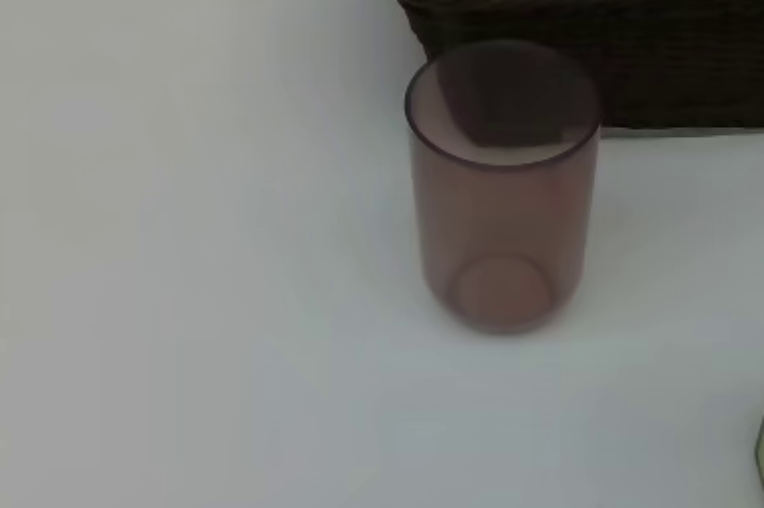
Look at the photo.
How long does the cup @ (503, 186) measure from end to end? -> 110mm
